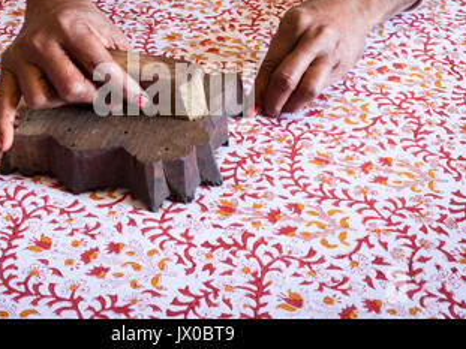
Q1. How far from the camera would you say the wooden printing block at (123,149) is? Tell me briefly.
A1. Roughly 799 mm from the viewpoint.

